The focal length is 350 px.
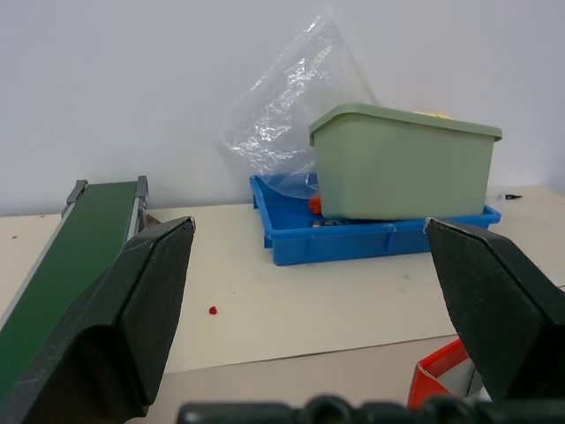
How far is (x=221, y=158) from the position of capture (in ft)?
2.092

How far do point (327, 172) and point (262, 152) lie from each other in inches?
6.13

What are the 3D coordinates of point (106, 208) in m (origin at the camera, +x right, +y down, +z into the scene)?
(-0.254, -0.004, 0.500)

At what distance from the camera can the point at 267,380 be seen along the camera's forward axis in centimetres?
31.6

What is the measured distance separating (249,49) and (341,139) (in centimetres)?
25.0

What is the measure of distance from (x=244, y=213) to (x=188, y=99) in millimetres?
220

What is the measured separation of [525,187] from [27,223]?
100.2 cm

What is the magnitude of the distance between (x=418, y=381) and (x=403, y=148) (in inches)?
13.08

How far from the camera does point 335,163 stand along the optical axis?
1.597ft

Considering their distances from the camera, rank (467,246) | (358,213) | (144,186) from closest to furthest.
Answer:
(467,246), (358,213), (144,186)

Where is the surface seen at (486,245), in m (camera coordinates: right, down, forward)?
(0.045, 0.008, 0.075)

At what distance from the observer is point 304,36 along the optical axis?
0.595 m

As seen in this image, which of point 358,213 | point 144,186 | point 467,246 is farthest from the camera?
point 144,186

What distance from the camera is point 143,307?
0.067 meters

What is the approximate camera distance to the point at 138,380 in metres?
0.066

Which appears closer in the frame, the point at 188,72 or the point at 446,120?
the point at 446,120

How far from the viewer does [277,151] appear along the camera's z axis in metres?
0.618

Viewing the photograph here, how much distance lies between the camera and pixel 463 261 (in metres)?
0.084

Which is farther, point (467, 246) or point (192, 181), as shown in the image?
point (192, 181)

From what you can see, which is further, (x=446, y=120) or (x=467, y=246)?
(x=446, y=120)

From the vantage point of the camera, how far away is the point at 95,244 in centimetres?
40.6

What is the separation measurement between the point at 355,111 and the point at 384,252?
0.202 metres

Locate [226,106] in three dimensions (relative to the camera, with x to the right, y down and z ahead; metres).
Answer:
(-0.098, -0.183, 0.611)
